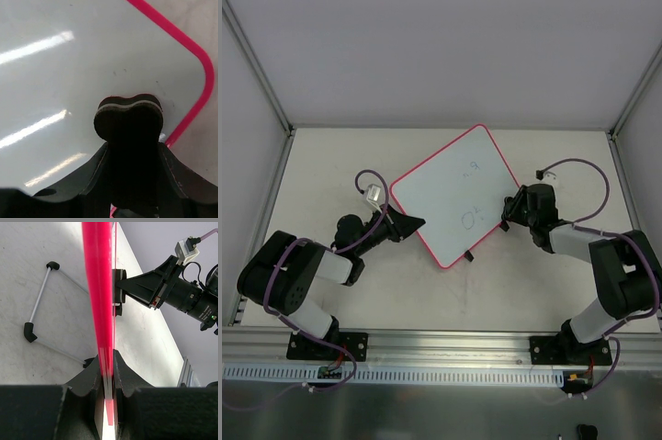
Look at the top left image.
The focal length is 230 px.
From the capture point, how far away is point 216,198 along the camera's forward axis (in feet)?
0.206

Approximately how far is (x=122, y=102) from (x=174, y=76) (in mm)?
51

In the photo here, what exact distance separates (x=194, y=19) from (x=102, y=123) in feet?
0.374

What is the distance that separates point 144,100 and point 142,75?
39 millimetres

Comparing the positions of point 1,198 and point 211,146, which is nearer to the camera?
point 1,198

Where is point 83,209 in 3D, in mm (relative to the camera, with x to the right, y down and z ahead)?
(-7, 27, 62)

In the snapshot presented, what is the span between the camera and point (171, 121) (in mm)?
169

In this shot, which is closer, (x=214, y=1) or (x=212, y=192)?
(x=212, y=192)

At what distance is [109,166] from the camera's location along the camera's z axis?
11.1 centimetres

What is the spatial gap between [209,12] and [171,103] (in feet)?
0.252

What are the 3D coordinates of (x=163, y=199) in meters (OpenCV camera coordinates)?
(0.024, 0.039, 0.097)

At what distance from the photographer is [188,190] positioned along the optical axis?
73 mm

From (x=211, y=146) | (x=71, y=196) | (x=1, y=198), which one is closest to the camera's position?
(x=1, y=198)

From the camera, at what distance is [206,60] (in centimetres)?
16.1

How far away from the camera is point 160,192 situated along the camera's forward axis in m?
0.111

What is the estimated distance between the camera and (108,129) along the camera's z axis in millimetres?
135

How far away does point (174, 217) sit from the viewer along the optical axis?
7.0 centimetres

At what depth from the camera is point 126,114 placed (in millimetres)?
130

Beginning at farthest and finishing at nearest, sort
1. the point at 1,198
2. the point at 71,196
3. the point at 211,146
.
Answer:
the point at 211,146
the point at 71,196
the point at 1,198

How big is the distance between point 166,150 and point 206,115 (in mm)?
61

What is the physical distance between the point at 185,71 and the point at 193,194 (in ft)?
0.368

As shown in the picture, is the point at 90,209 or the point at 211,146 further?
the point at 211,146

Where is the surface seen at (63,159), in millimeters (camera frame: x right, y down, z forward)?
(-35, 40, 186)
